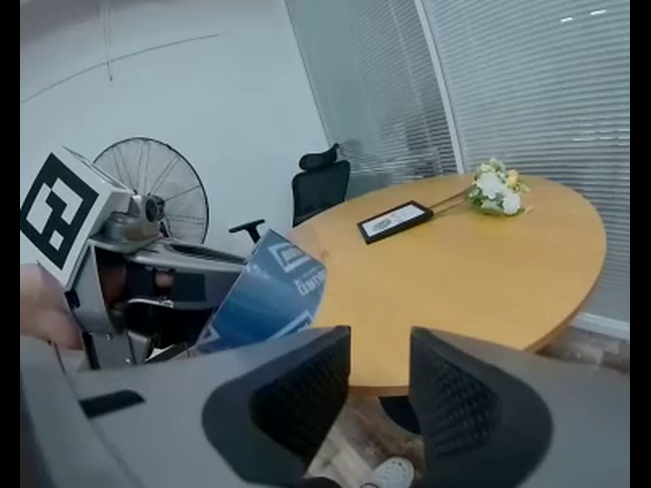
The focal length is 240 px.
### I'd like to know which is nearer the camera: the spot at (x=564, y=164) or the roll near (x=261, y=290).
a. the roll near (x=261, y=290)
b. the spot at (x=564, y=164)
a

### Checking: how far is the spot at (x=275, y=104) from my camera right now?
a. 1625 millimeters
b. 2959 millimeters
a

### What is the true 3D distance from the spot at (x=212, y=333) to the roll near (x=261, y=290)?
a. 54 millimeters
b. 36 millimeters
b

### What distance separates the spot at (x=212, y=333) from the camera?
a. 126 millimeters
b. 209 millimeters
a

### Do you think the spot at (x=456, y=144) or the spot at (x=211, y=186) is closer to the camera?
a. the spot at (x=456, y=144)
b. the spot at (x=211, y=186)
a

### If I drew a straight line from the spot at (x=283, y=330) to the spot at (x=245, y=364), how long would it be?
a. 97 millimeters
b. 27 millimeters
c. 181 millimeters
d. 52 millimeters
d

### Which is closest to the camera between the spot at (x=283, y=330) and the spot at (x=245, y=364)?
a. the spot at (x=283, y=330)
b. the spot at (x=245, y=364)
b

